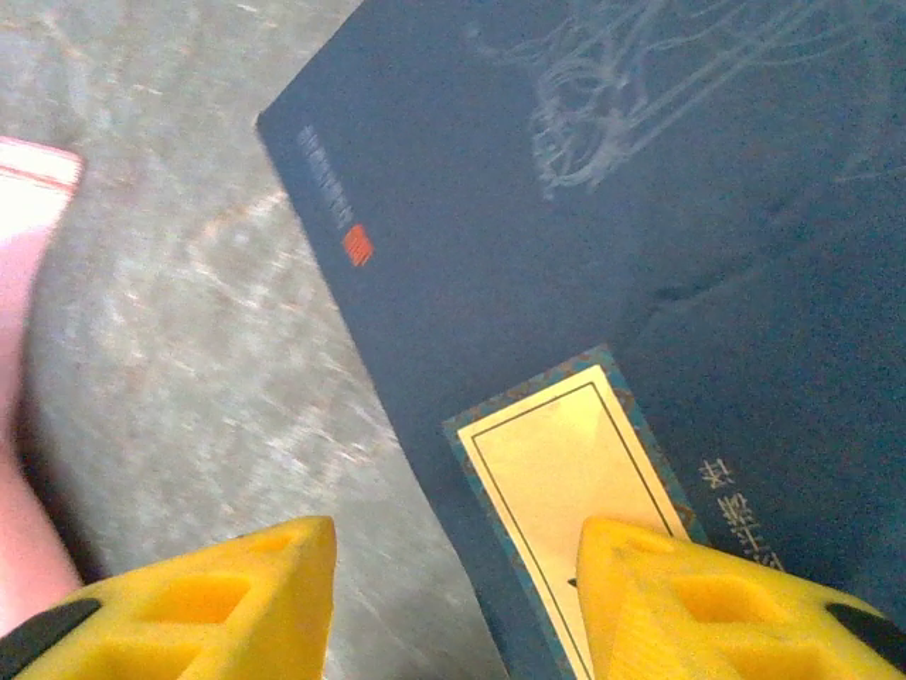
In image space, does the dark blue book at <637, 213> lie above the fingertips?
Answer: Yes.
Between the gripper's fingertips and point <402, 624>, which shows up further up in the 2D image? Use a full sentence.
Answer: The gripper's fingertips are further up in the 2D image.
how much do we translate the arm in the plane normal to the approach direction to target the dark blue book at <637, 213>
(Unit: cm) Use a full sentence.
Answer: The in-plane displacement between the gripper axis and the dark blue book at <637, 213> amounts to 2.9 cm to the right and 5.1 cm up.
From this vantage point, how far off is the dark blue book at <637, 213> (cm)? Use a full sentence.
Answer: Looking through the camera, the dark blue book at <637, 213> is about 9.1 cm away.
